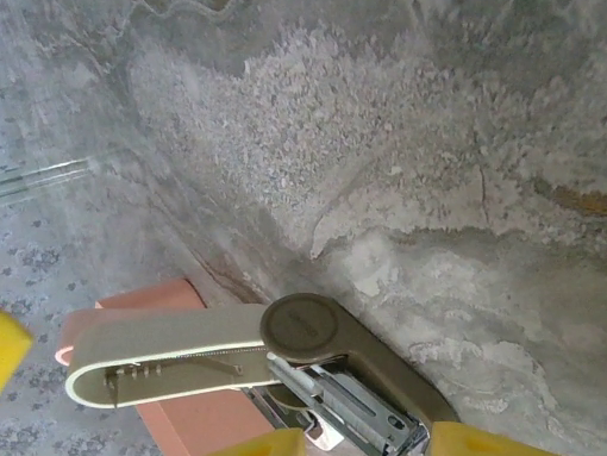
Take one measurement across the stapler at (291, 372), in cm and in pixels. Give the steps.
Real span: about 10.7 cm
Edge pixels: (98, 324), (455, 413)
Span in pixels = sqrt((455 - 98)^2 + (413 - 324)^2) = 368 px
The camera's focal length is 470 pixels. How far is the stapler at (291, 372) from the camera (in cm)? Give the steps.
Depth = focal length * real span / span in pixels = 470 * 10.7 / 368 = 13.7 cm
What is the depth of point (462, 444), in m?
0.08
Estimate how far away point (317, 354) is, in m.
0.13
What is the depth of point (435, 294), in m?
0.11
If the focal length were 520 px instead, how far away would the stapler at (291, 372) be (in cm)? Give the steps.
Depth = focal length * real span / span in pixels = 520 * 10.7 / 368 = 15.1 cm
